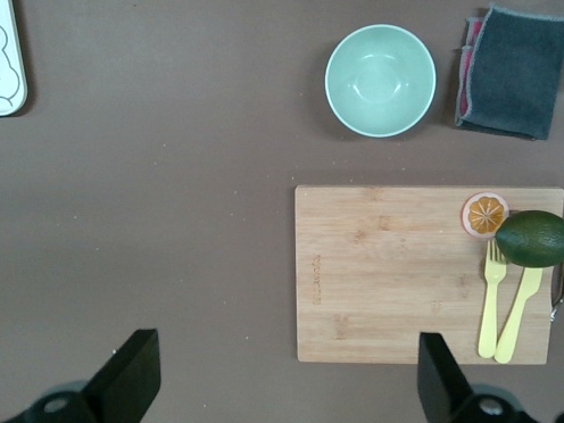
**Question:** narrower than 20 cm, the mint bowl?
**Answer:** yes

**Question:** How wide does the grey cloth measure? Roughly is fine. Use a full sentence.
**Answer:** For the grey cloth, the width is 12 cm.

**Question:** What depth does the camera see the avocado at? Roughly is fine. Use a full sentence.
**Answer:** In camera coordinates, the avocado has a depth of 48 cm.

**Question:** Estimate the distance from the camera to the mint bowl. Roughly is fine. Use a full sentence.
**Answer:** The image puts the mint bowl at a depth of 52 cm.

